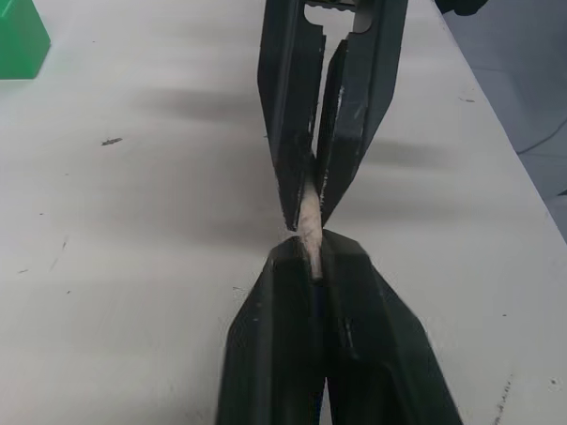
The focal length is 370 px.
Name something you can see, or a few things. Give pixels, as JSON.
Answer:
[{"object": "dark-blue lace", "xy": [314, 298]}]

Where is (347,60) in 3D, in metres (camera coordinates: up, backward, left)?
(0.037, -0.089, -0.016)

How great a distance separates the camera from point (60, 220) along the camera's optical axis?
0.383 feet

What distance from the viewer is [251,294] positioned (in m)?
0.08

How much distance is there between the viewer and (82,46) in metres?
0.17

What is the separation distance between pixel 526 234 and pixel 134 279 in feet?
0.42

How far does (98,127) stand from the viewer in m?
0.14

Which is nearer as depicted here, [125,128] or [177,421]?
[177,421]

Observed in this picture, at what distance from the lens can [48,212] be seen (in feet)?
0.39

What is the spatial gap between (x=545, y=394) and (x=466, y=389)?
0.84 inches

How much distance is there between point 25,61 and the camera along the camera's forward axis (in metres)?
0.15

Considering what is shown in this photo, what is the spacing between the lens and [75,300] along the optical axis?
10.2cm

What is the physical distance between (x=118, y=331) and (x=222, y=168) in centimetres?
6.4

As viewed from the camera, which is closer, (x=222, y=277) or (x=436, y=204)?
(x=222, y=277)

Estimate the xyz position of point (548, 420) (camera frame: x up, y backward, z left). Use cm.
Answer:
(-5.3, -9.3, -6.7)

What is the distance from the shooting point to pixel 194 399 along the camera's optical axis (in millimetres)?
90

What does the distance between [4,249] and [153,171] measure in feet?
0.17

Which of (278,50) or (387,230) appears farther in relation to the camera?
(387,230)
